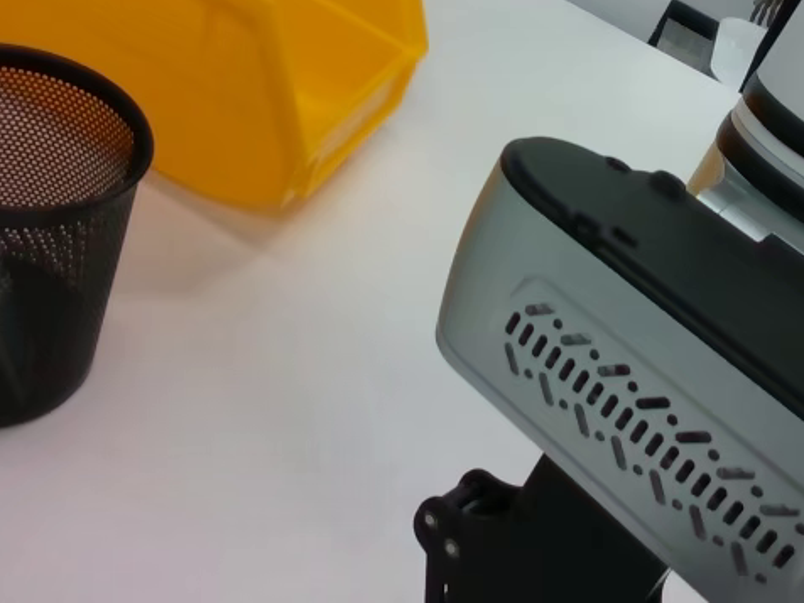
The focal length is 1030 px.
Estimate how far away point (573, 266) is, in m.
0.132
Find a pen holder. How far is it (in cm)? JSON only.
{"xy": [38, 230], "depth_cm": 29.8}
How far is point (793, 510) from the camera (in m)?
0.120
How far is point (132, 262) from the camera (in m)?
0.430
